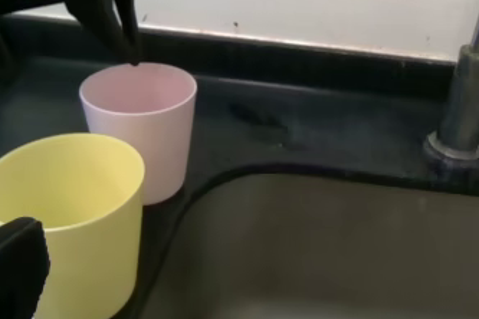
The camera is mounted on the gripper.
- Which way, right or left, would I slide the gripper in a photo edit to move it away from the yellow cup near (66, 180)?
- Right.
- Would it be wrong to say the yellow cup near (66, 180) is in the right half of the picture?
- Yes.
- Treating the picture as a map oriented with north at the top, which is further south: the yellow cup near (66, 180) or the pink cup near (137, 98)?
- The yellow cup.
